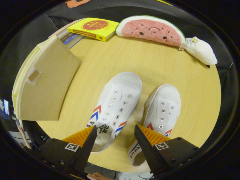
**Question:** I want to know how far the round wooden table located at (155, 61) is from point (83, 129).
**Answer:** Just about 0.329 m.

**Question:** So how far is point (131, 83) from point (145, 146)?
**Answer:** Approximately 0.139 m.

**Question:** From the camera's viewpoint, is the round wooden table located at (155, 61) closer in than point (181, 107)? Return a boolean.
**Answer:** false

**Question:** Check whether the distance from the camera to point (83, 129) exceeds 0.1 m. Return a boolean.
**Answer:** true

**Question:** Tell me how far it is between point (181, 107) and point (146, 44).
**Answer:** About 0.293 m, straight-line.

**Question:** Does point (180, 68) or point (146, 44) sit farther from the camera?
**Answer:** Point (146, 44), it's more distant.

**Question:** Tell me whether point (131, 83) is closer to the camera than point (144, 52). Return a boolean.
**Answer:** true

